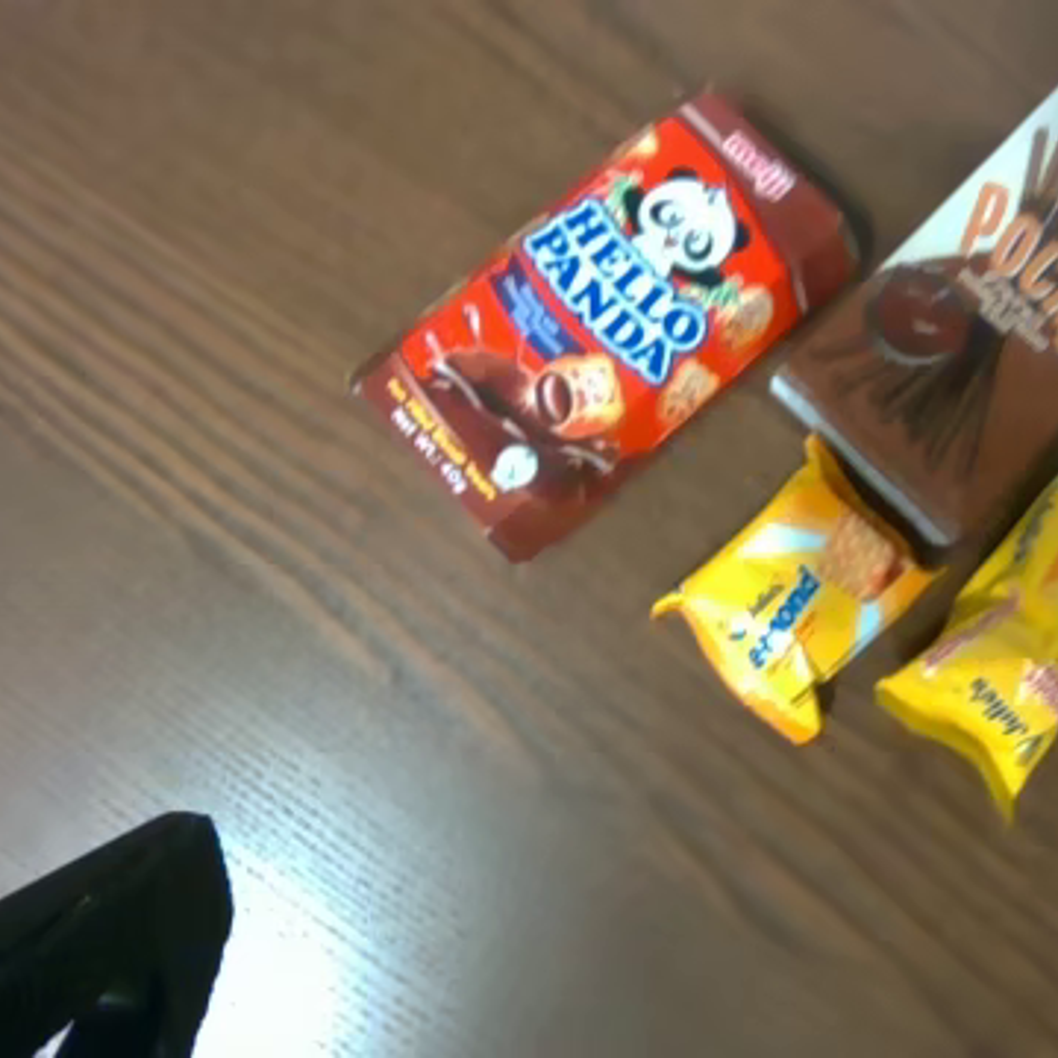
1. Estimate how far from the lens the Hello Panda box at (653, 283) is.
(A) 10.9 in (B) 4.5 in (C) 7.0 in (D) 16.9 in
A
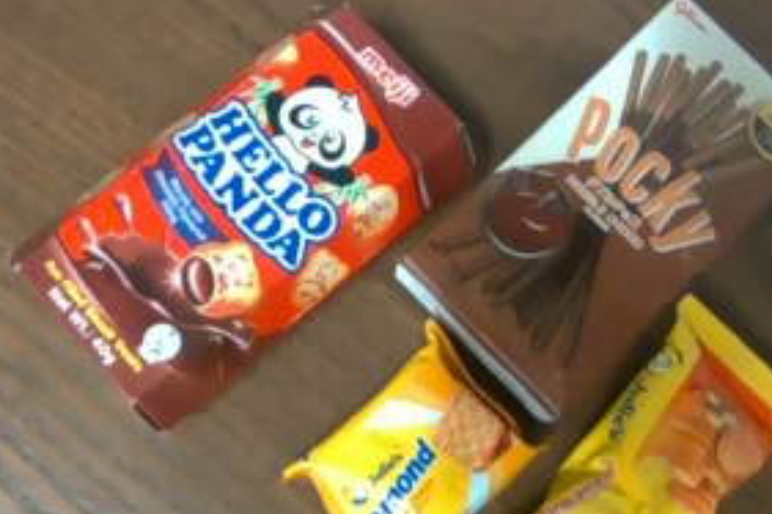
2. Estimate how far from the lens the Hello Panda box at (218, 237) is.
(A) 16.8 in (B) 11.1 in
B
